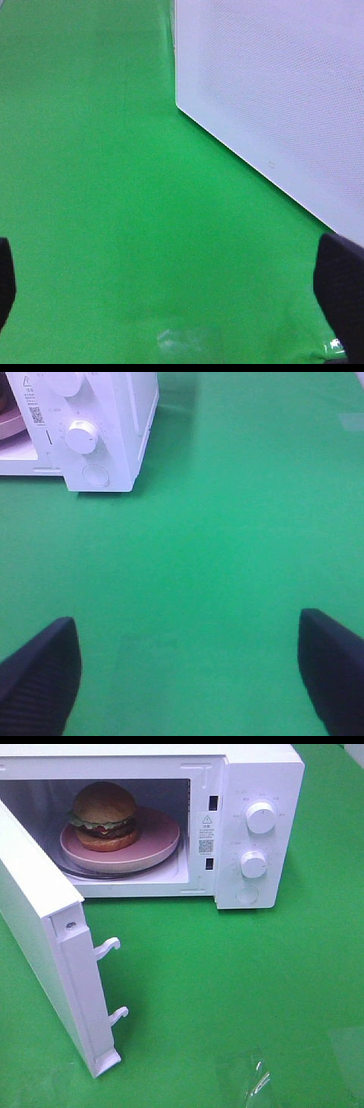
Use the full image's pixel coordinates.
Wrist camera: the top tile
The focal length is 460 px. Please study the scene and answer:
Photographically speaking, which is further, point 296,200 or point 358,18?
point 296,200

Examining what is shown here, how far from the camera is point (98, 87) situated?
0.599 meters

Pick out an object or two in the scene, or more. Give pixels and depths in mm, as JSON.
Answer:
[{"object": "door", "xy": [305, 99], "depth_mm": 377}]

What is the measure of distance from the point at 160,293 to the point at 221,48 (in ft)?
0.756

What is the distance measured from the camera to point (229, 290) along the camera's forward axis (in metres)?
0.410

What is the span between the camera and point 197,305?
401mm

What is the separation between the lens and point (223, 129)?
0.502 m

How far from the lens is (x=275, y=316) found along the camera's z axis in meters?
0.395

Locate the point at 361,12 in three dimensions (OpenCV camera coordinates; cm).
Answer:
(11.4, -10.7, 29.8)

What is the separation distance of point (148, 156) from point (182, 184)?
5.6 centimetres

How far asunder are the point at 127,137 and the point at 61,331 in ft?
0.774

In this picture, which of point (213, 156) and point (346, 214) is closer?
point (346, 214)

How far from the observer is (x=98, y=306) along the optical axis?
1.309 feet

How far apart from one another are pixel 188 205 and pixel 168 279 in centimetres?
8.6

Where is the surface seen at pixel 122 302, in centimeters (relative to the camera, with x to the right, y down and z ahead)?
(-5.1, 10.5, 40.2)

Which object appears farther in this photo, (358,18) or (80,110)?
(80,110)

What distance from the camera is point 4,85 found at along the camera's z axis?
0.599 meters

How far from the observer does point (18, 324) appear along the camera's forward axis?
1.274 feet
